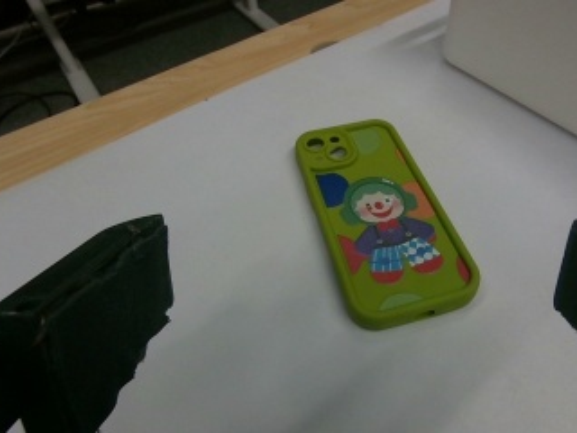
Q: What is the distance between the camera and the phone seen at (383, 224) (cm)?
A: 23.2
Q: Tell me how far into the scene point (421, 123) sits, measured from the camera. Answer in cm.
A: 30.0
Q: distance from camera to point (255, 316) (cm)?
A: 21.6
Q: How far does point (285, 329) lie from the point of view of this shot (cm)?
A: 21.0
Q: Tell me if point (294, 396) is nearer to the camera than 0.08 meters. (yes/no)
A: No.
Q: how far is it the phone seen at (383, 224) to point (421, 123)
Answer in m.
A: 0.114
